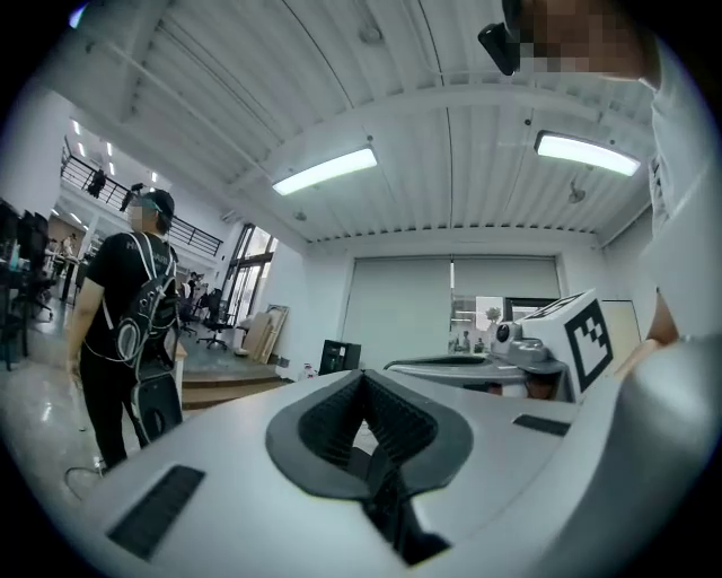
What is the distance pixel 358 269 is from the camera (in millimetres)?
3227

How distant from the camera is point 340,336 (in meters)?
2.910

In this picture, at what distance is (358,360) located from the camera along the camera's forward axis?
2.375m

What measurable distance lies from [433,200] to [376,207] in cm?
79.8

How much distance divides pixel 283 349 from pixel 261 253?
11.598 feet

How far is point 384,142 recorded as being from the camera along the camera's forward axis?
134.8 centimetres

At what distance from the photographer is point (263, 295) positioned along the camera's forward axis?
394.0 cm

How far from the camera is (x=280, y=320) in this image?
3.338m

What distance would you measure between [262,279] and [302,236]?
2.289m

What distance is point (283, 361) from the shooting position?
121.28 inches

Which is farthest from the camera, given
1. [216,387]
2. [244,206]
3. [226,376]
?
[244,206]

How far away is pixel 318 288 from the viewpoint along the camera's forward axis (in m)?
3.264

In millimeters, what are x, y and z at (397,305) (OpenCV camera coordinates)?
(596, 287, 2745)

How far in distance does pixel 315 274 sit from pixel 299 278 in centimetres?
42.9

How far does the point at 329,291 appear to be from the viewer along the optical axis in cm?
313.5

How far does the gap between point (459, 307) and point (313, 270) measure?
2798 mm

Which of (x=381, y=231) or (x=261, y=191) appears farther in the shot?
(x=381, y=231)

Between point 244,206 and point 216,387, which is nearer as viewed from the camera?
point 216,387

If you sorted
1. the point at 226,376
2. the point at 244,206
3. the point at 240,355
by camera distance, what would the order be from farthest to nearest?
the point at 240,355, the point at 244,206, the point at 226,376

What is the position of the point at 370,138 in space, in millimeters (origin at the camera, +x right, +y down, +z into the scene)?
(88, -1411, 1302)

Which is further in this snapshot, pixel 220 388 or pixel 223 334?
pixel 223 334

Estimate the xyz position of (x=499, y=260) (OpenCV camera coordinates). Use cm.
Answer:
(222.9, -44.8, 230.2)

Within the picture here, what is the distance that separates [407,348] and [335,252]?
2.214 metres
